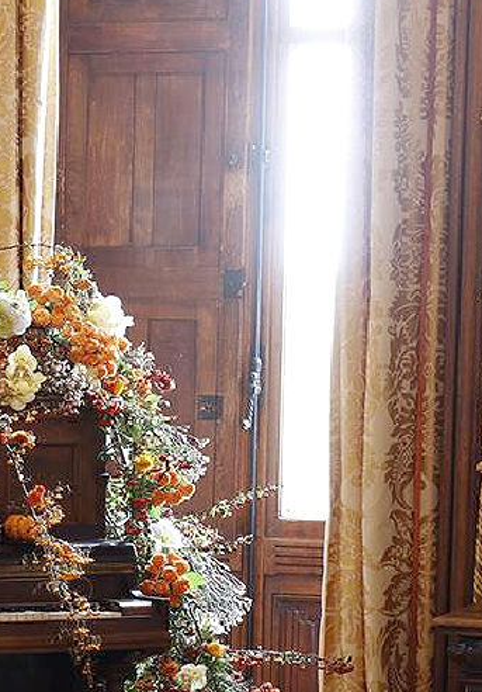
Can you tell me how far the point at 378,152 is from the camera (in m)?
5.59

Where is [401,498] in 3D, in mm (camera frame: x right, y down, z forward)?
(446, 425, 5559)

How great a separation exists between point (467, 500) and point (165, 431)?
2.82 feet

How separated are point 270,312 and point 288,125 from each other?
65cm

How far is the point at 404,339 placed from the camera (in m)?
5.58

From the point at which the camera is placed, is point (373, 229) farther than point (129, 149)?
No

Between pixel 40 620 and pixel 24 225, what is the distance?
1689 mm

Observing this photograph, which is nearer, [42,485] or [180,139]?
[42,485]

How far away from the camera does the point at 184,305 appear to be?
6811 mm

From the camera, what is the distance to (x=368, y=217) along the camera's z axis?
5.64 m

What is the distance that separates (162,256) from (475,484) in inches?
68.3

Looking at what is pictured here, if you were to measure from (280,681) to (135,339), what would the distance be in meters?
1.26

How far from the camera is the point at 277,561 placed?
6775mm

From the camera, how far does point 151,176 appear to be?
6.89 metres

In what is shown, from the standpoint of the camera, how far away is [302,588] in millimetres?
6753

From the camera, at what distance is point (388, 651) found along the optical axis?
555cm

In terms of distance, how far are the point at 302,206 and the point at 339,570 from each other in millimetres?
1700

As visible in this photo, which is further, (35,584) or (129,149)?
(129,149)

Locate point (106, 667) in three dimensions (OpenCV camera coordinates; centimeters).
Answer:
(-36, 86, 528)

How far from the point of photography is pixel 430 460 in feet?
18.1

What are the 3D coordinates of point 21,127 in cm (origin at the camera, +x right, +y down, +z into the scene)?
(-68, -68, 624)
